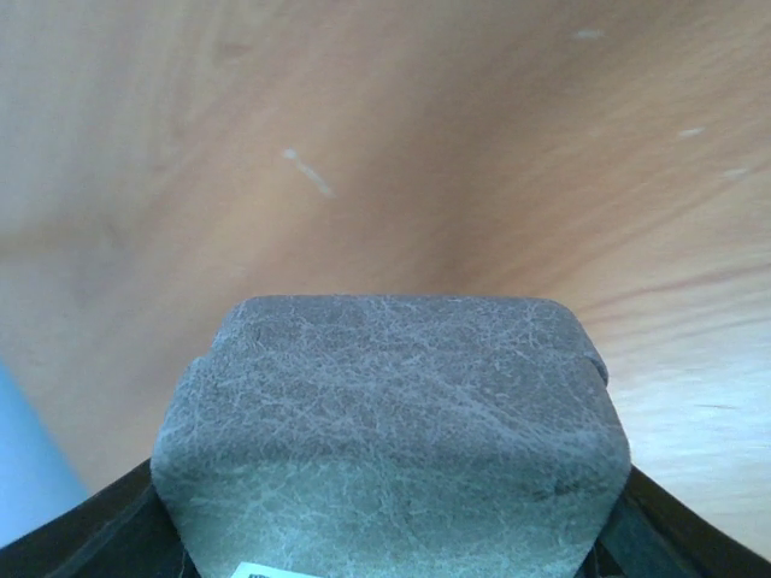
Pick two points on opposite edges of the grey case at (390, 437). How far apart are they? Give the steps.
Real size ≈ 6.2 cm
Edges: (159, 437), (624, 437)
Size in the image = 624 - 159 = 465 px
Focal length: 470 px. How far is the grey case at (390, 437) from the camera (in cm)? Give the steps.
Distance from the camera = focal length · real size / size in the image = 470 · 6.2 / 465 = 6.3 cm
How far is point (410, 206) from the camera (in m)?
0.21
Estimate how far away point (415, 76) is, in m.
0.19
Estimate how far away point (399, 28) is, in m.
0.19
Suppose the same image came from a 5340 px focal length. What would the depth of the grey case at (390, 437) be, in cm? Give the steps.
Distance from the camera = focal length · real size / size in the image = 5340 · 6.2 / 465 = 71.2 cm
